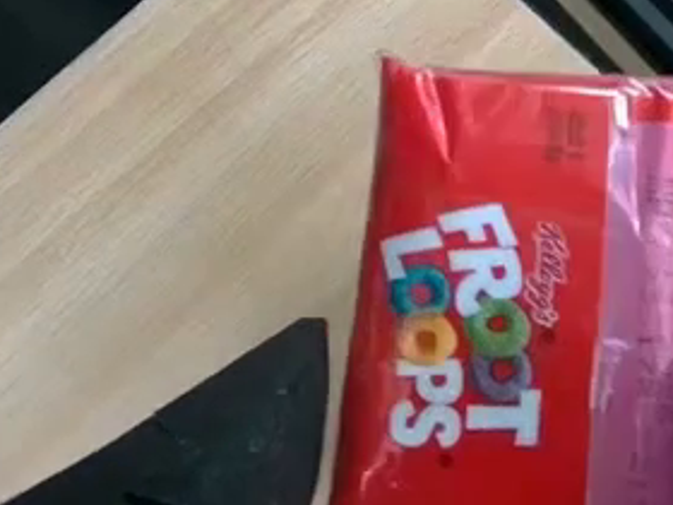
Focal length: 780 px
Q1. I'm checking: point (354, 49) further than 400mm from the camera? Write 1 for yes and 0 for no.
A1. 0

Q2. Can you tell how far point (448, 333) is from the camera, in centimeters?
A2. 9.7cm.

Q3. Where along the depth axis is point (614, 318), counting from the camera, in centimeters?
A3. 9.4cm.

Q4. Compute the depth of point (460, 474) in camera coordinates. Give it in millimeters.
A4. 94mm.

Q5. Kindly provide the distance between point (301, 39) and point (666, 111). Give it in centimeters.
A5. 15.1cm.

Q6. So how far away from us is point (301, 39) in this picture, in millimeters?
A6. 232mm.

